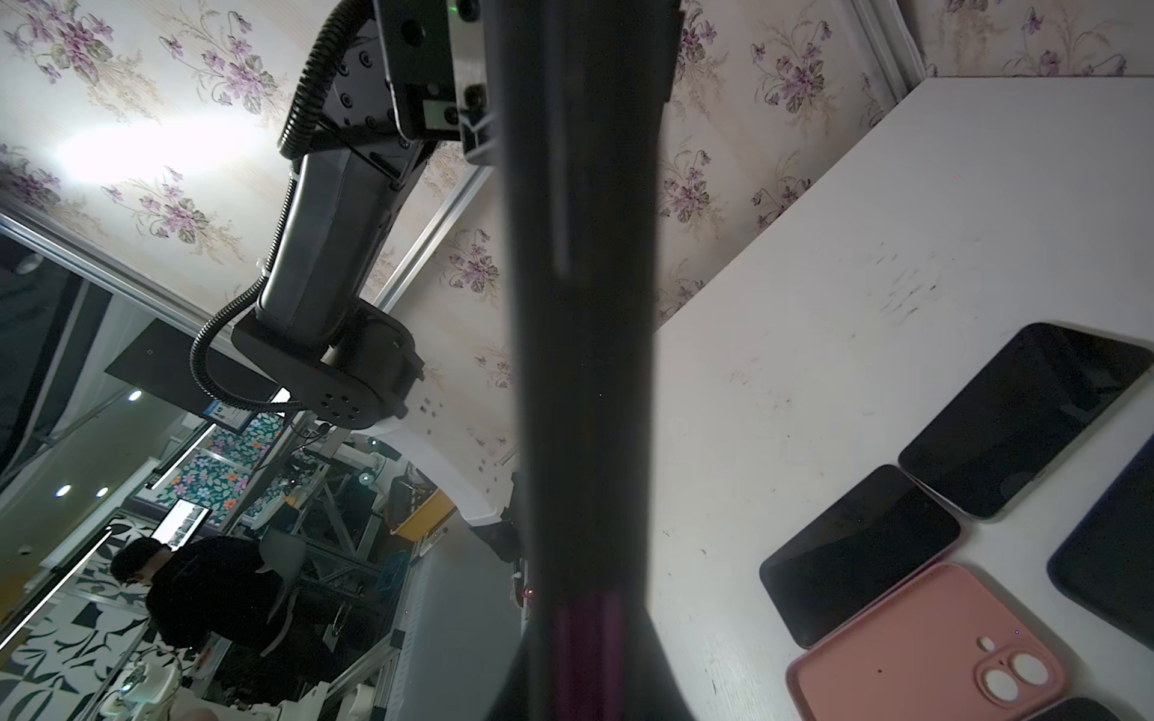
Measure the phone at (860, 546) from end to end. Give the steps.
Actual span ≈ 14.3 cm
Endpoints: (778, 610), (929, 495)
Span in the image = √((929 − 778)² + (610 − 495)²) = 190 px
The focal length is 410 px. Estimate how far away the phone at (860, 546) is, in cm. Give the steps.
Depth = focal length × actual span ÷ span in the image = 410 × 14.3 ÷ 190 = 30.9 cm
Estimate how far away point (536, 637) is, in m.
0.065
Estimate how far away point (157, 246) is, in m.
0.638
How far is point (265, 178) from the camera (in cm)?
60.9
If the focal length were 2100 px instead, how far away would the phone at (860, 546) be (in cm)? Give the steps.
Depth = focal length × actual span ÷ span in the image = 2100 × 14.3 ÷ 190 = 158.1 cm
